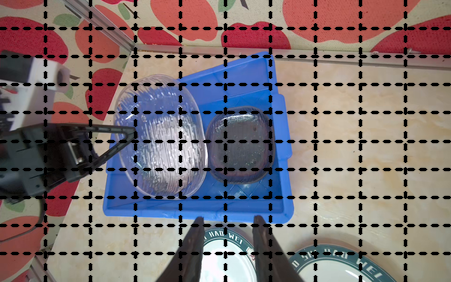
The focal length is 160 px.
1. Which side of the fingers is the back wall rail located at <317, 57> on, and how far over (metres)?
right: 0.199
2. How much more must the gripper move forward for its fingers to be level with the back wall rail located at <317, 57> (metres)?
0.313
